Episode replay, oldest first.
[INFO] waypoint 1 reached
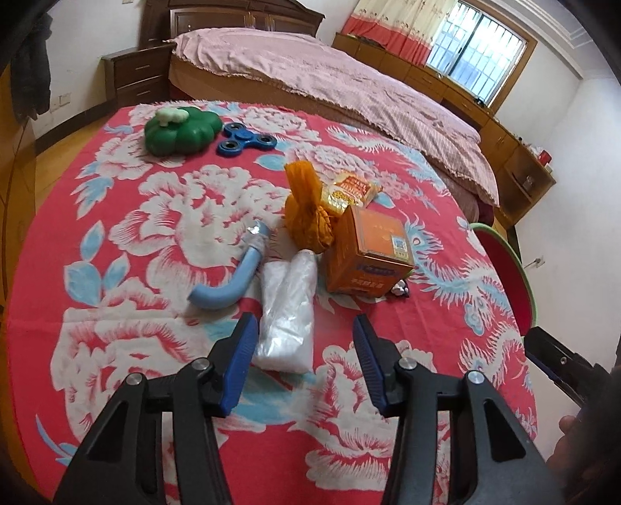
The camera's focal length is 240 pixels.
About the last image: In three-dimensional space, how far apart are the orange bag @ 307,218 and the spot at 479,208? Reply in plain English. Close to 31.9 inches.
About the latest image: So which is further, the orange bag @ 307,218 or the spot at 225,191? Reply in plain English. The spot at 225,191 sits farther back.
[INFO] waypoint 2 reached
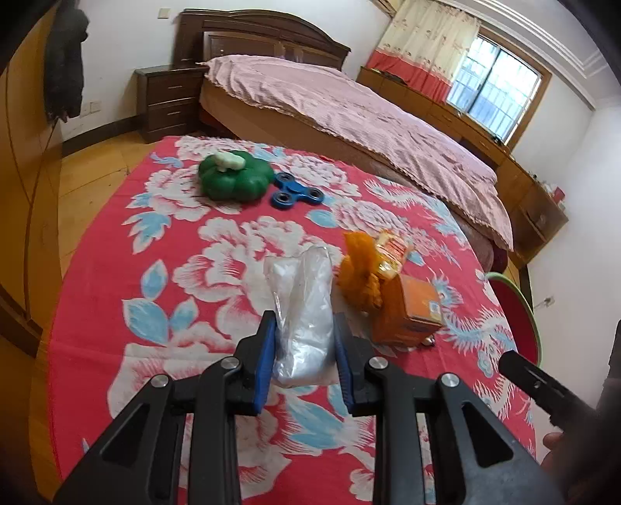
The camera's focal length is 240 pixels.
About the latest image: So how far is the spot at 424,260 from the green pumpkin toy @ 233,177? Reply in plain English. Just about 10.3 inches.
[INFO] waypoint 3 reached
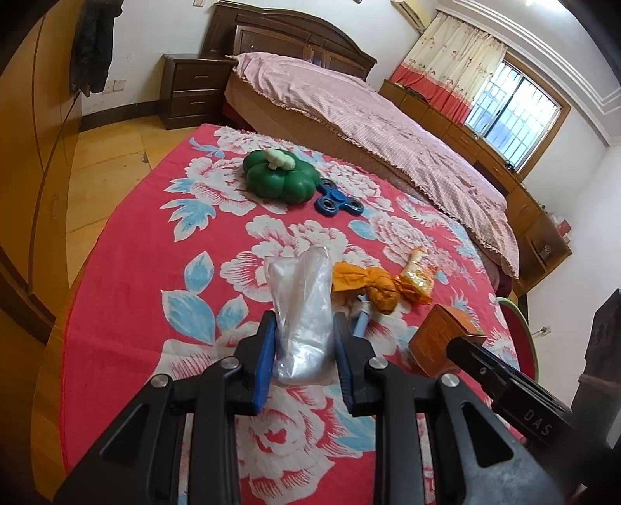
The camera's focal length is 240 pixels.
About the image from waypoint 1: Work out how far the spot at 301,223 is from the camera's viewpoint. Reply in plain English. Estimated at 6.7 inches.
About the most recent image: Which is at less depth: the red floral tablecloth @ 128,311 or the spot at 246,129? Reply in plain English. The red floral tablecloth @ 128,311, I think.
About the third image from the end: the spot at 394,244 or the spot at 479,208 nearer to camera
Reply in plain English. The spot at 394,244 sits closer.
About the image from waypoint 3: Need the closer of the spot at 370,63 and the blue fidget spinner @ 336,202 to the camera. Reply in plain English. The nearer one is the blue fidget spinner @ 336,202.
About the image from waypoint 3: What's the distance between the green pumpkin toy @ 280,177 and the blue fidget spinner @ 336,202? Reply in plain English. About 3.2 inches apart.
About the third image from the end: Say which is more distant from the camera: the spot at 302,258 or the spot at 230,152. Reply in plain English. The spot at 230,152 sits farther back.
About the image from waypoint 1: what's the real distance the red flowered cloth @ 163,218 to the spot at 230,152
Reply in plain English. I'd say 4.2 inches.
